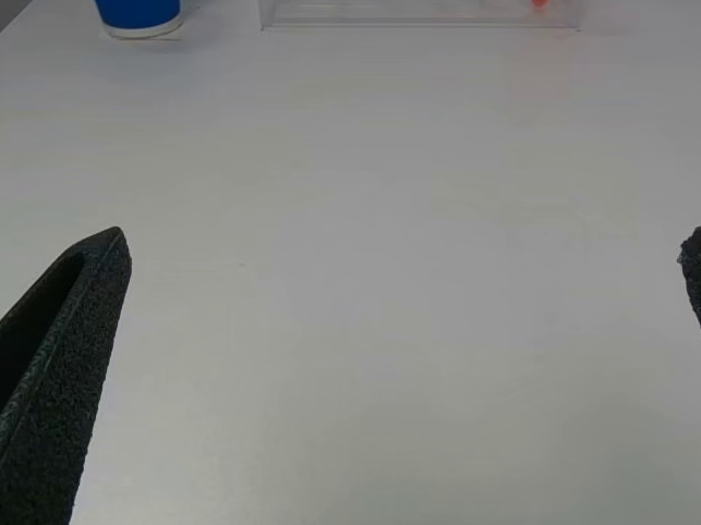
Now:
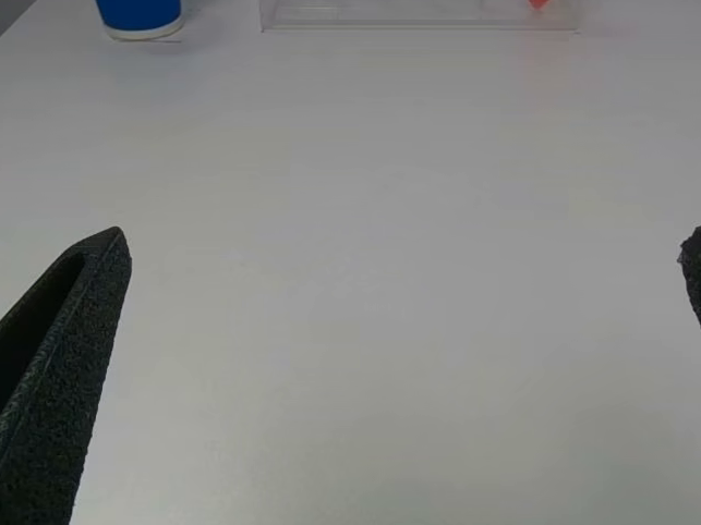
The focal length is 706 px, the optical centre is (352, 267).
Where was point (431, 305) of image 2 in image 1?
[431, 306]
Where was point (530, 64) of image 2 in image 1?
[531, 63]
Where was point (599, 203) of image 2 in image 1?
[600, 203]
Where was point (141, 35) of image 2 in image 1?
[139, 33]
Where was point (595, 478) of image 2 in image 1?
[597, 482]
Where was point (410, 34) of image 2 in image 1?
[410, 32]
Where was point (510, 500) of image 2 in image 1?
[511, 504]
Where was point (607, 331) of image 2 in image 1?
[609, 333]
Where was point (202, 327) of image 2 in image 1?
[200, 328]
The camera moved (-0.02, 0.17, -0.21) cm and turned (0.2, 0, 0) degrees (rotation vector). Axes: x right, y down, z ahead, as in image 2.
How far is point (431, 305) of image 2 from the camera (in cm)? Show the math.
Match in image 1: (431, 306)
Lens distortion: small
Corrected for the turn = (431, 306) rotated by (-0.2, 0, 0) degrees = (431, 308)
Disparity in y = 308 - 305 = 3 px, too small to triangulate
Depth by eye ~ 30.2 cm
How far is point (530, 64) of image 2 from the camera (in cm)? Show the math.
Match in image 1: (531, 63)
Lens distortion: small
Corrected for the turn = (531, 63) rotated by (-0.2, 0, 0) degrees = (531, 66)
Disparity in y = 66 - 64 = 2 px, too small to triangulate
Depth by eye ~ 48.4 cm
